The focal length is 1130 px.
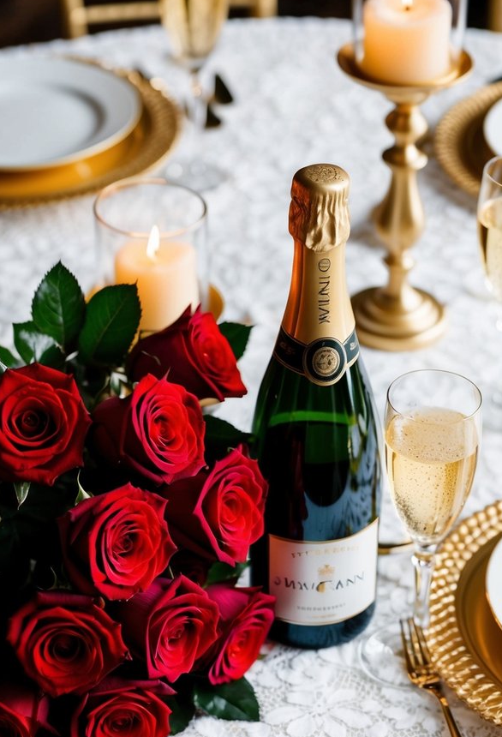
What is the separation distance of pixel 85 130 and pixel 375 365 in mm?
563

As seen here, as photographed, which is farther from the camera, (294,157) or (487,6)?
(487,6)

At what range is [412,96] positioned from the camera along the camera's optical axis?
3.78ft

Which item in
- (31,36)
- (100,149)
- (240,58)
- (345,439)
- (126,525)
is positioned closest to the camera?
(126,525)

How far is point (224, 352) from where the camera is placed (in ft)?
2.88

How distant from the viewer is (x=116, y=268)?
110 centimetres

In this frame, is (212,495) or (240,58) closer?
(212,495)

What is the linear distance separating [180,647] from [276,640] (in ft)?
0.44

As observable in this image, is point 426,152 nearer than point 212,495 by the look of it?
No

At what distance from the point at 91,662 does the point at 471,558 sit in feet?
1.18

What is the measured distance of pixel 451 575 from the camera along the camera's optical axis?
95cm

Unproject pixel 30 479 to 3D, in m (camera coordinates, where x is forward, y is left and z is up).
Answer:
(0.76, 0.15, -0.07)

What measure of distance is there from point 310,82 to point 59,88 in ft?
1.19

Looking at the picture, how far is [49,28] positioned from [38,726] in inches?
139

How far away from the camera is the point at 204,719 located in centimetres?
86

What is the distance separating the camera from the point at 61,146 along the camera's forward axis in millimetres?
1472

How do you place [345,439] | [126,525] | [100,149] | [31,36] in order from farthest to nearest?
[31,36] → [100,149] → [345,439] → [126,525]

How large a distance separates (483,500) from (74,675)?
44 centimetres

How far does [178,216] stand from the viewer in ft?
3.99

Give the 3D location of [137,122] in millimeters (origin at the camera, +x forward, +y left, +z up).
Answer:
(1513, 150, 326)

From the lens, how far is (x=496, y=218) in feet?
3.59

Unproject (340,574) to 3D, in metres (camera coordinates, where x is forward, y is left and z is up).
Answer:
(0.86, -0.07, -0.16)

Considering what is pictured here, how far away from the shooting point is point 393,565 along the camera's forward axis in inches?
39.2
